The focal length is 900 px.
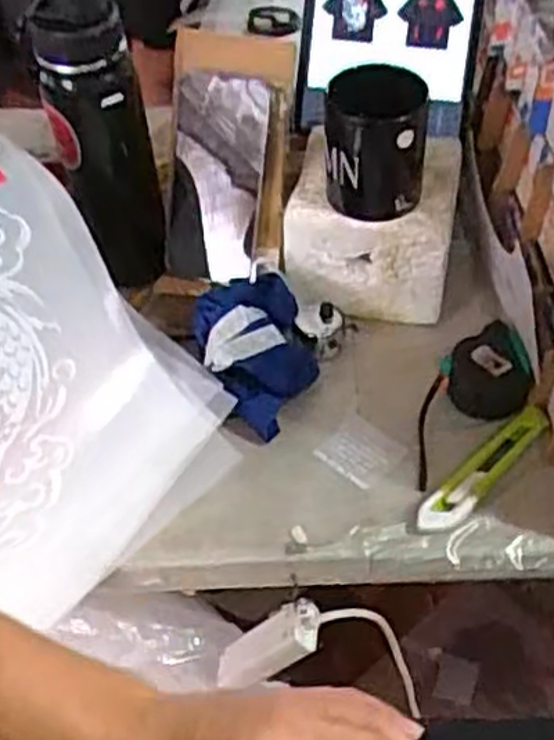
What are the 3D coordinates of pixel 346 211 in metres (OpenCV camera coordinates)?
(0.059, -0.133, 0.764)

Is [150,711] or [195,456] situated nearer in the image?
[150,711]

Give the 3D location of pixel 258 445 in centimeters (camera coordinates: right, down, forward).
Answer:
(-1.5, 6.3, 74.2)

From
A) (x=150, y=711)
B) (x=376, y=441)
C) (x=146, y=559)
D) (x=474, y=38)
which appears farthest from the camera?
(x=474, y=38)

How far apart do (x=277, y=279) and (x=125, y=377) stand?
15.7 cm

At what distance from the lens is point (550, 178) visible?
0.74 metres

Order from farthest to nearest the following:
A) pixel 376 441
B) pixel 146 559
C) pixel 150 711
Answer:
pixel 376 441 > pixel 146 559 > pixel 150 711

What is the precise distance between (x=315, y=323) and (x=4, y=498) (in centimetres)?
29.9

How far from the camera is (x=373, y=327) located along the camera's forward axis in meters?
0.84

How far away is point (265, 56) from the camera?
754 millimetres

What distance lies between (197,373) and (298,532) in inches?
6.26

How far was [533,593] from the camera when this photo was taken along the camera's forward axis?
1.46 meters

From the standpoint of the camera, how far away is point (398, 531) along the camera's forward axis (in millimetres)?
683

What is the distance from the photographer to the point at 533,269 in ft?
2.49

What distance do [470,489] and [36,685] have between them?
15.40 inches

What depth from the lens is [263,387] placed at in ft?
2.42

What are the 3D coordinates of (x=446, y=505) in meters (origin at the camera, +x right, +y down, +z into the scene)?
(0.131, 0.104, 0.683)

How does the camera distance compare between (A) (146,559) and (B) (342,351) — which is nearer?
(A) (146,559)

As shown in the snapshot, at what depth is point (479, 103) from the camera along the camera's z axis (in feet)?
2.85

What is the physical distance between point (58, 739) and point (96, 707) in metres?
0.02

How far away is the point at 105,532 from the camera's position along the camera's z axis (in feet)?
2.26

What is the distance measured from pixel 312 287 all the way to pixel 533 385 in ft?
0.73

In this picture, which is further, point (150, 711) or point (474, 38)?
point (474, 38)
